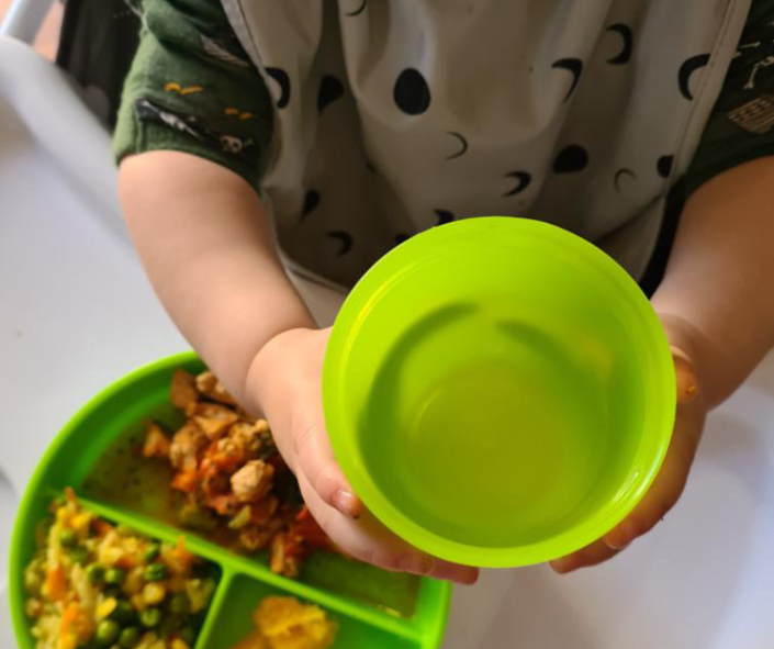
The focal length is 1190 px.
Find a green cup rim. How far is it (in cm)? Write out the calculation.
Location: (435, 253)
Edges: (399, 246), (590, 543)
Apparent span = √((590 - 399)² + (543 - 246)²) = 353 px
Real span ≈ 8.3 cm
Distance from the camera = focal length · real span / apparent span = 1190 · 8.3 / 353 = 28.0 cm
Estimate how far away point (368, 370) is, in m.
0.294
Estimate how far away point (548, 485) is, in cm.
29.5
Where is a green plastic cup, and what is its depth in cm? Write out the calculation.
Location: (497, 391)
Edges: (349, 295), (646, 487)
Apparent span = √((646 - 349)² + (487 - 295)²) = 354 px
Real span ≈ 8.7 cm
Distance from the camera = focal length · real span / apparent span = 1190 · 8.7 / 354 = 29.2 cm
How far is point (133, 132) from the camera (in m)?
0.419
